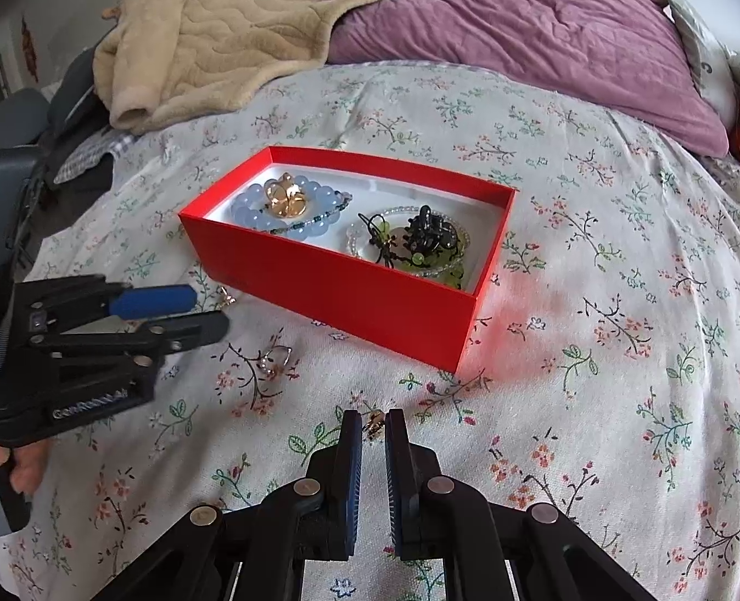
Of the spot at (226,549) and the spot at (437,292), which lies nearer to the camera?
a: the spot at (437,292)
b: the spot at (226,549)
b
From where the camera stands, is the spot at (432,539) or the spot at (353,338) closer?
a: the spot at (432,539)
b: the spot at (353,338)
a
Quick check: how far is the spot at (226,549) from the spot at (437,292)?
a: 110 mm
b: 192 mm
a
